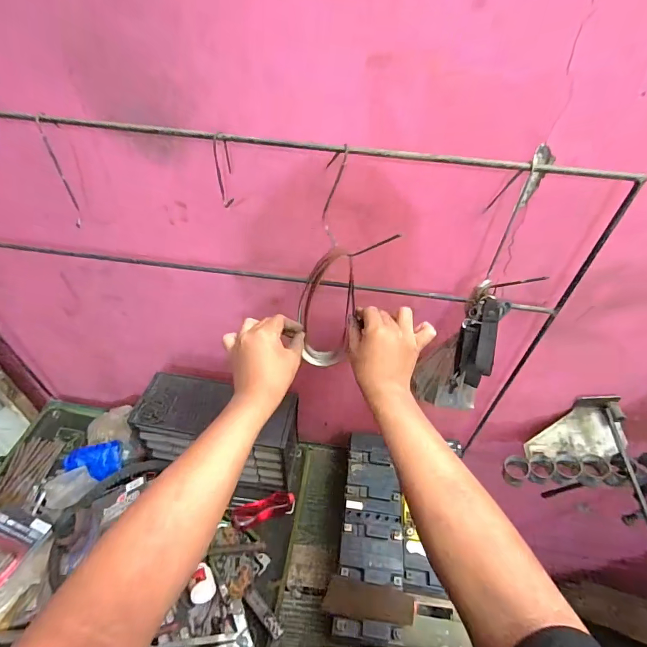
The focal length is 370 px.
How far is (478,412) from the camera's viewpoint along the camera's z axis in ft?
2.45

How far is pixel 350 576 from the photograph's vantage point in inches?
24.51

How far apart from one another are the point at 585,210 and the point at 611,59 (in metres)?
0.16

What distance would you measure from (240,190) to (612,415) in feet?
2.31

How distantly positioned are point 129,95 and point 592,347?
75.3 centimetres

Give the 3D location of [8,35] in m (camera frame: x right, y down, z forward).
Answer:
(-0.356, -0.326, 0.421)

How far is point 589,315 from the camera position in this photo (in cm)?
56.1

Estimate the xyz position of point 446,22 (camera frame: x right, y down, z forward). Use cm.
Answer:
(11.7, -28.7, 35.5)

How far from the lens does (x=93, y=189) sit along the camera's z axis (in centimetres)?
52.1

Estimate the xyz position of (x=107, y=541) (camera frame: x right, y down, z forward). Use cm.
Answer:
(-18.2, 18.3, 31.4)

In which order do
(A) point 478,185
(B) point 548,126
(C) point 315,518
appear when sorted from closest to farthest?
1. (B) point 548,126
2. (A) point 478,185
3. (C) point 315,518

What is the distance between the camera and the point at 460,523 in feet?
1.18

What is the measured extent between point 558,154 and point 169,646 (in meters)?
0.89

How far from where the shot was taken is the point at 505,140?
41.5 cm

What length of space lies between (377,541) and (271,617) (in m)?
0.21

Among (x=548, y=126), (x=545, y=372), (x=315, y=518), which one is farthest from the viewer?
(x=315, y=518)

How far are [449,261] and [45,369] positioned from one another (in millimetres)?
914

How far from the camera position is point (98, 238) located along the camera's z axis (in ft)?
1.89

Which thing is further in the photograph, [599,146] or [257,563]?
[257,563]

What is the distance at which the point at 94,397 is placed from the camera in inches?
35.91

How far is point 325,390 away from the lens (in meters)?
0.85

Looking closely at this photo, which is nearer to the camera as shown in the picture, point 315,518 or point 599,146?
point 599,146
